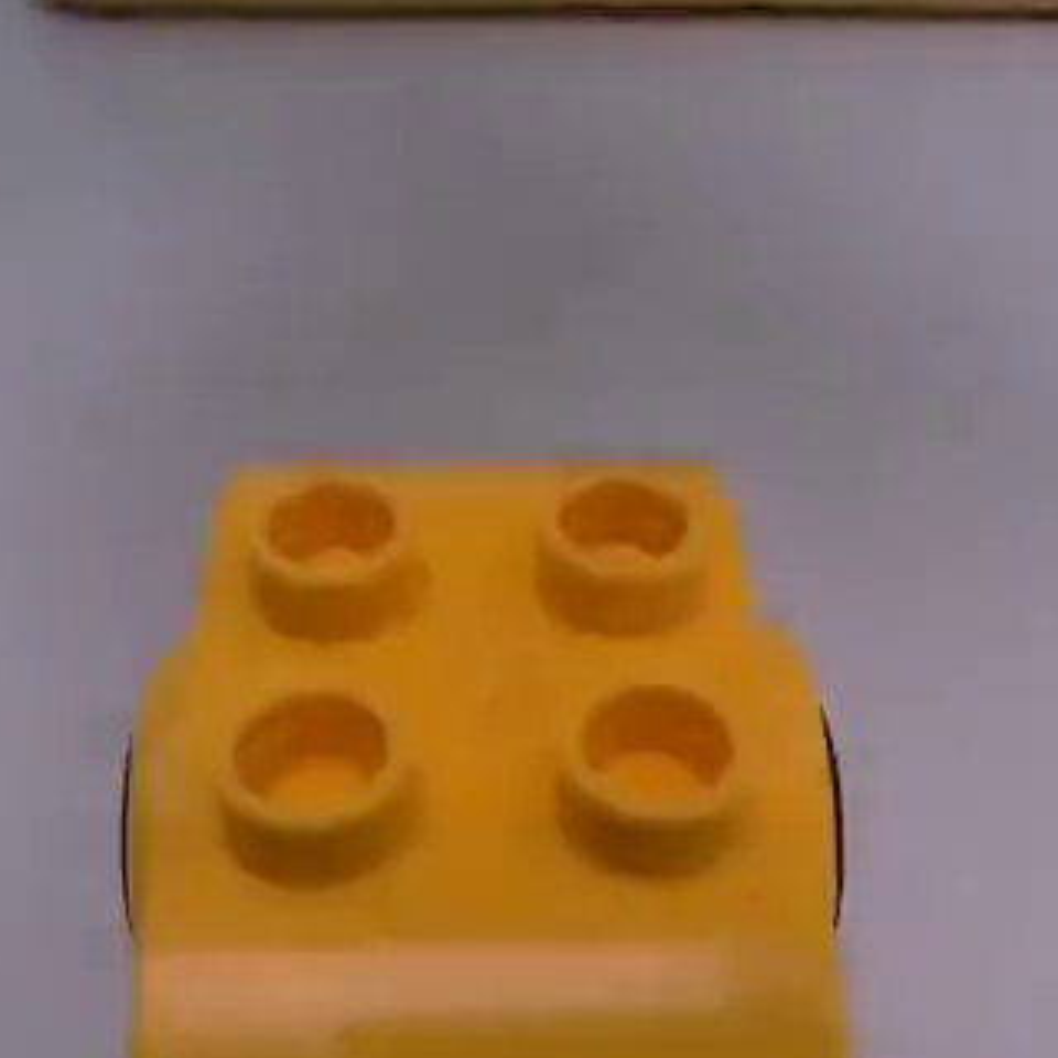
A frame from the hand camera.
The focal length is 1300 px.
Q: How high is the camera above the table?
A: 120 millimeters
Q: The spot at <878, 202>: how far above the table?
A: 0 millimeters
